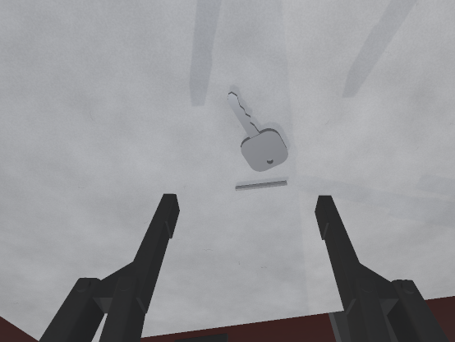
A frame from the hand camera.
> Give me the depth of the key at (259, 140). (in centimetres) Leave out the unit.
15.5
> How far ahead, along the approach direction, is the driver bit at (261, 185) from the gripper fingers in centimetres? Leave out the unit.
3.6
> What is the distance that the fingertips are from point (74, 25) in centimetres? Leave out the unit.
11.7
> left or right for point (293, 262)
right
